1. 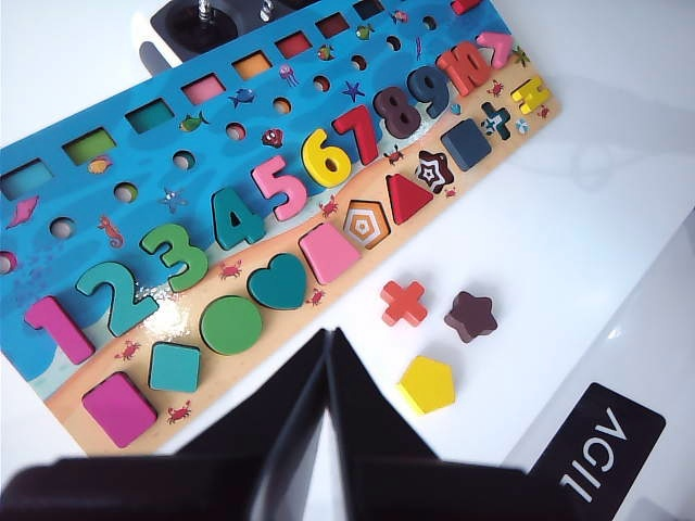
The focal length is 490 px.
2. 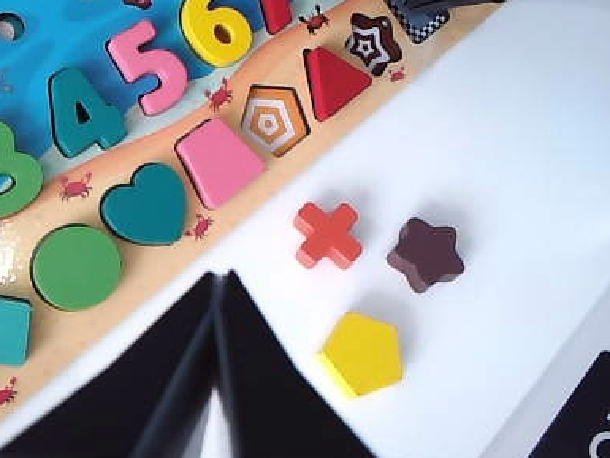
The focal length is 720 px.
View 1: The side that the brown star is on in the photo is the right.
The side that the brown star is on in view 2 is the right.
